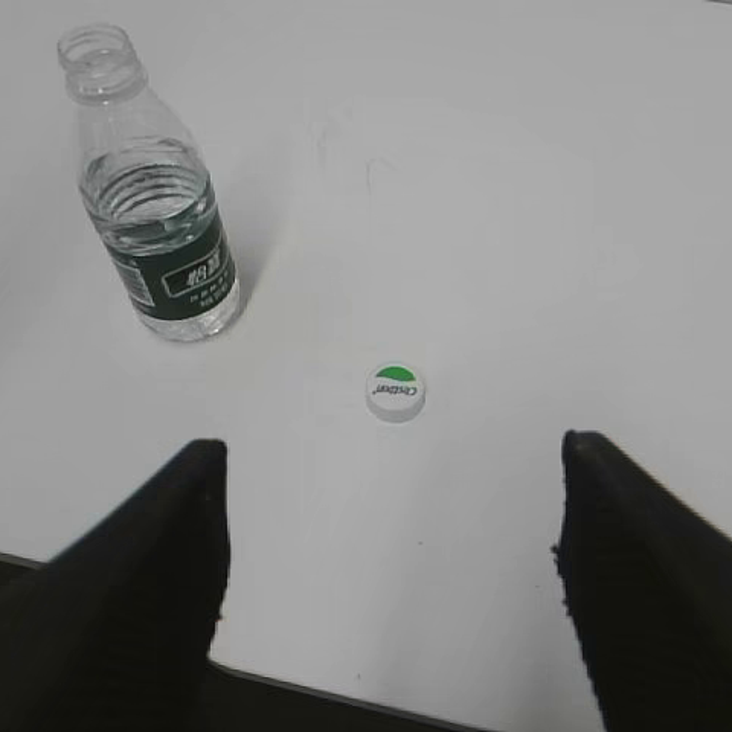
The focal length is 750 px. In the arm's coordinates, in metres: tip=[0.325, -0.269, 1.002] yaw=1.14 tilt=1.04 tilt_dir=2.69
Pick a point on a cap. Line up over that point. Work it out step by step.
Cap: pixel (395, 391)
Spot straight below the gripper: (375, 723)
Error right in the image ≈ 0.010 m
Error up in the image ≈ 0.154 m
Image right, in the arm's axes = (cos(yaw), sin(yaw)) = (cos(1.14), sin(1.14)) = (0.418, 0.909)
Image up, in the arm's axes = (-sin(yaw), cos(yaw)) = (-0.909, 0.418)
Move = error right × image right + error up × image up = 0.010 × (0.418, 0.909) + 0.154 × (-0.909, 0.418) = (-0.136, 0.073) m
New position = tip + move = (0.325, -0.269) + (-0.136, 0.073) = (0.189, -0.196) m
Distance to move = √((-0.136)² + 0.073²) = 0.154 m
Lined up to begin with (within 0.02 m)? 0.154 ≥ 0.02, so no
